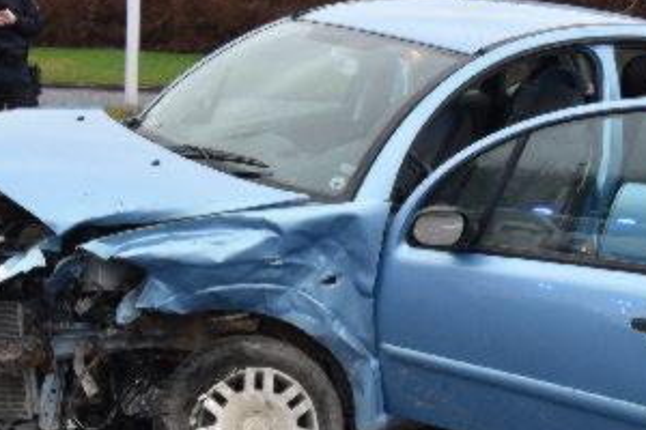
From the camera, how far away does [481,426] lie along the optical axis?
3733 mm

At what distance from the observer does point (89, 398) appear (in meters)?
3.72

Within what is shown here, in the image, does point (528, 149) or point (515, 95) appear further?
point (515, 95)

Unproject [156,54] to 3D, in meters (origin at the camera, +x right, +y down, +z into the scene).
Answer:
(-3.50, -3.35, 25.11)

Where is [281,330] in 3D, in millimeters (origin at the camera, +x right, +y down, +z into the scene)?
(-136, 371, 3861)

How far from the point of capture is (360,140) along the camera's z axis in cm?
415

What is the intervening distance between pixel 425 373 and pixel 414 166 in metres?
0.73

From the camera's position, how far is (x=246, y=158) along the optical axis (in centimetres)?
426

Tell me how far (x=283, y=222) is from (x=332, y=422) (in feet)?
2.20

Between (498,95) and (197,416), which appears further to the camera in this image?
(498,95)

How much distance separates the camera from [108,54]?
25.1 m

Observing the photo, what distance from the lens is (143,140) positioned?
15.0 ft

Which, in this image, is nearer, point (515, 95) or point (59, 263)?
point (59, 263)

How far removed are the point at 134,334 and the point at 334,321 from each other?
629mm

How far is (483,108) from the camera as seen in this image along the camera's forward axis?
4.50m

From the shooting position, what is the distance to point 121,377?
3839 millimetres

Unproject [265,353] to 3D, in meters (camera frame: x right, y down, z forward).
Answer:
(-0.18, 0.43, 3.74)

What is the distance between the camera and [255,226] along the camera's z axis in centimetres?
367

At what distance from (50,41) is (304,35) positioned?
23.3 meters

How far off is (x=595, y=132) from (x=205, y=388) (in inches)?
57.9

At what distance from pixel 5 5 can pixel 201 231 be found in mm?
6158
